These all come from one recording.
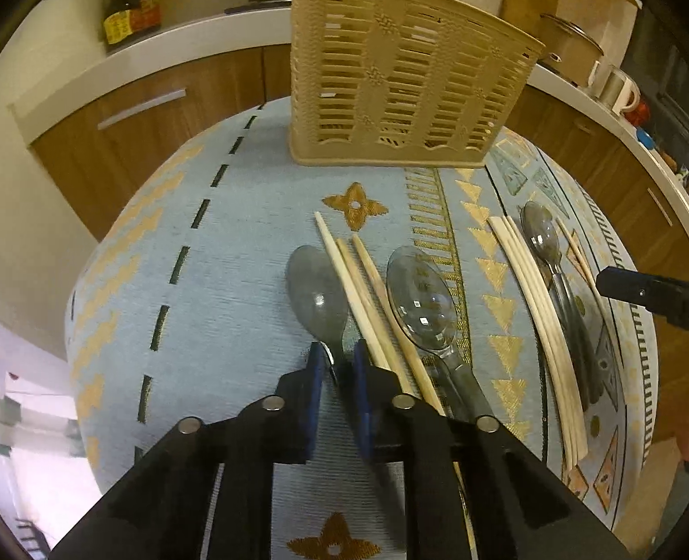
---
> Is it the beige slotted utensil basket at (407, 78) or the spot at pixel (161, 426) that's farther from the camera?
The beige slotted utensil basket at (407, 78).
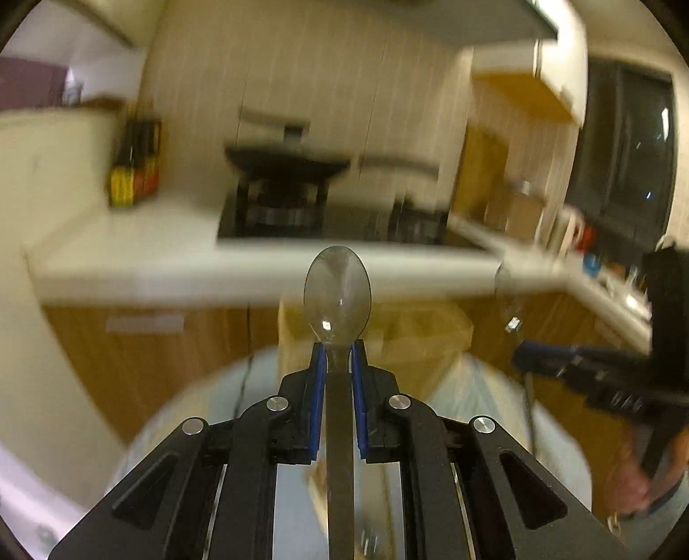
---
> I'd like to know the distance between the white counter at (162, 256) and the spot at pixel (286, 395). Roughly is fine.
0.37 metres.
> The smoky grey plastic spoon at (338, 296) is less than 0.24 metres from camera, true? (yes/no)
Yes.
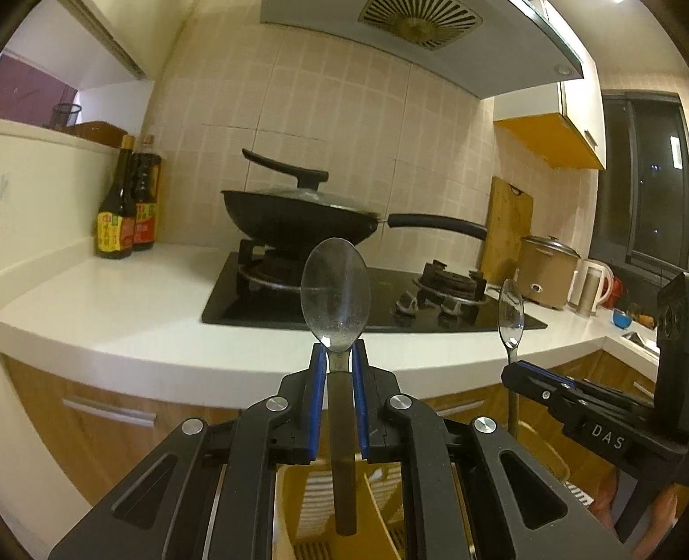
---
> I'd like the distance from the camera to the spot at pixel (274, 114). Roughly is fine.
0.69 metres.
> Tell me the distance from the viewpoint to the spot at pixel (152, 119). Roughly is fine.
0.56 metres.
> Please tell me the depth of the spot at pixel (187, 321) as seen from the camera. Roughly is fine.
0.29 metres.
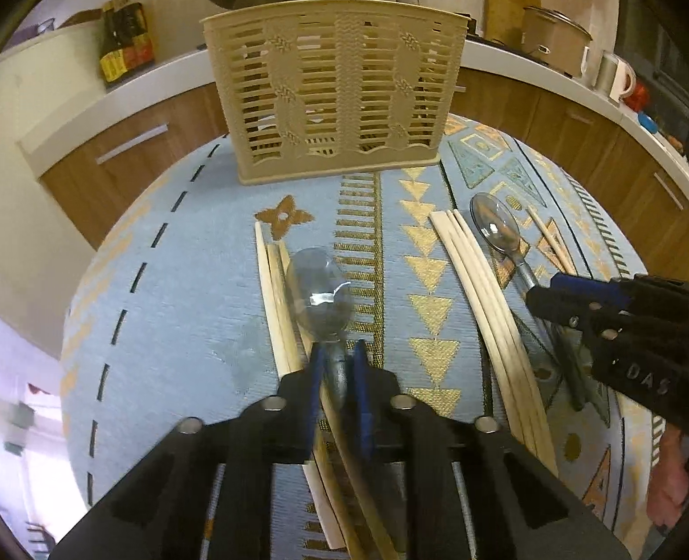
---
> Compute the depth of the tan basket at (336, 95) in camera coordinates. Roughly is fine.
0.16 metres.
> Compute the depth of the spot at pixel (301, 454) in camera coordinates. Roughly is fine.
0.06 metres.
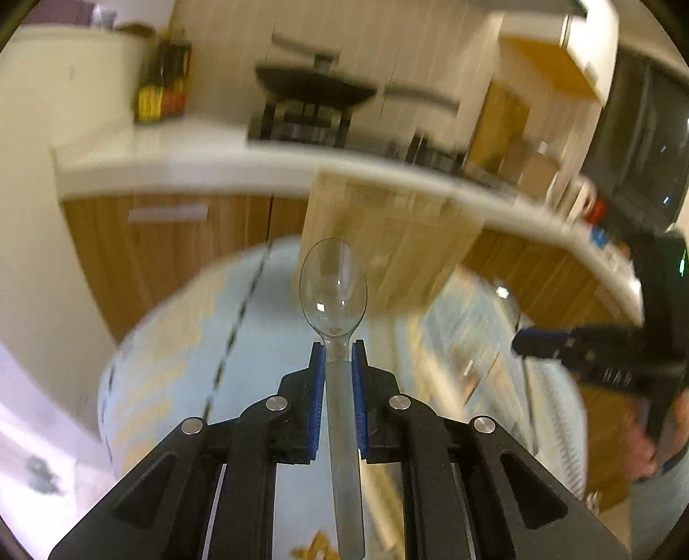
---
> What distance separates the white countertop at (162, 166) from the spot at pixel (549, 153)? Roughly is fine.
1.23 metres.
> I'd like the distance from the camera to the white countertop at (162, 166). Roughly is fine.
0.31 metres.
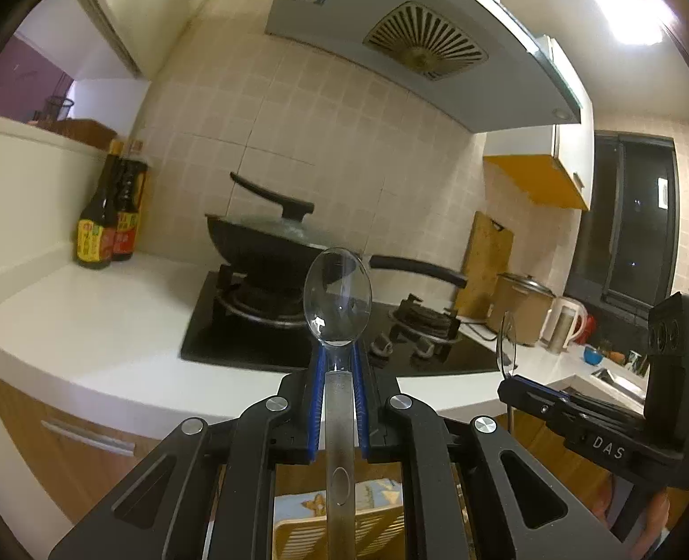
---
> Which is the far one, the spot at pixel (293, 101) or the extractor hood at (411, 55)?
The spot at pixel (293, 101).
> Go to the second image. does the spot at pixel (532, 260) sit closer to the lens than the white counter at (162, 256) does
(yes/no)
No.
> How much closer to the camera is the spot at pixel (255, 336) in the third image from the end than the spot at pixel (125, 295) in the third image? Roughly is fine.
0.16 metres.
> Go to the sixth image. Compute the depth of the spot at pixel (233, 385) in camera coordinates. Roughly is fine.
0.27 metres.
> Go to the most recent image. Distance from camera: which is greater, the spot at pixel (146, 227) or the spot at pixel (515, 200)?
The spot at pixel (515, 200).
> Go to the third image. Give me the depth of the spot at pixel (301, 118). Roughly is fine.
0.71 metres.
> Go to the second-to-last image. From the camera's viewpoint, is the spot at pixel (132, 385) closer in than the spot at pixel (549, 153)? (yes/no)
Yes.
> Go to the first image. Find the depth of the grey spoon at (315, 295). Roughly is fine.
0.13 metres.
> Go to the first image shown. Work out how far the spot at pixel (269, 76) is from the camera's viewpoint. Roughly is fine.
0.28 metres.
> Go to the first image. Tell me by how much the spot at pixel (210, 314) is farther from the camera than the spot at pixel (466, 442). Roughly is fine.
0.07 metres.
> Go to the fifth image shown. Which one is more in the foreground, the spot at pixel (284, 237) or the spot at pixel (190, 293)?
The spot at pixel (190, 293).
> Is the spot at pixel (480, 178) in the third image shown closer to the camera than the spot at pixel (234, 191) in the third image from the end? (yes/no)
No.
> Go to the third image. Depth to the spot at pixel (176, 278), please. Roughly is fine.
0.42 metres.
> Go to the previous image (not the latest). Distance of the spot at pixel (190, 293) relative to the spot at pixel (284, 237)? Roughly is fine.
0.22 metres.
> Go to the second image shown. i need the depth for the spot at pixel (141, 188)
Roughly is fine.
0.53 metres.
